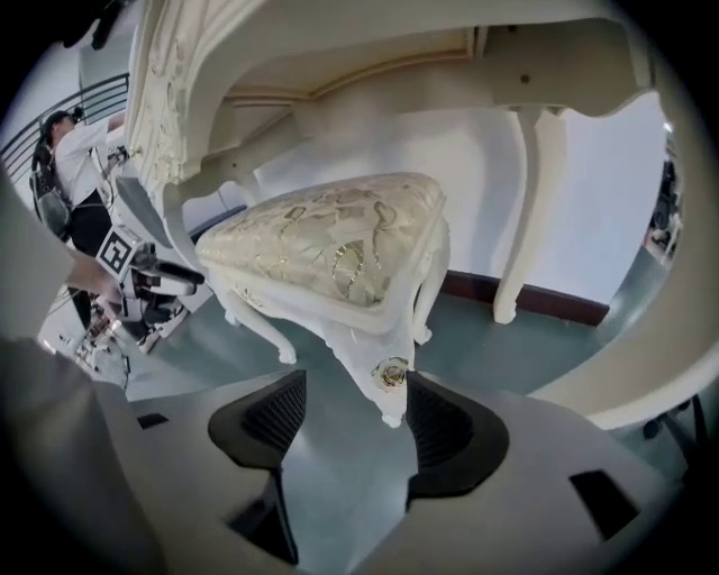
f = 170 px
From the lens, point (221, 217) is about 0.645 m away.
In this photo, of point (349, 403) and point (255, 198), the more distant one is point (255, 198).
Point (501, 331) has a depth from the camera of 0.402 m.
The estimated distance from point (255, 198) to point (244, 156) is 0.212 m.
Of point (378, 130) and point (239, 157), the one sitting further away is point (239, 157).
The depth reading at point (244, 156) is 0.426 m.
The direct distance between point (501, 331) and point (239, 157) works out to 1.009 m.
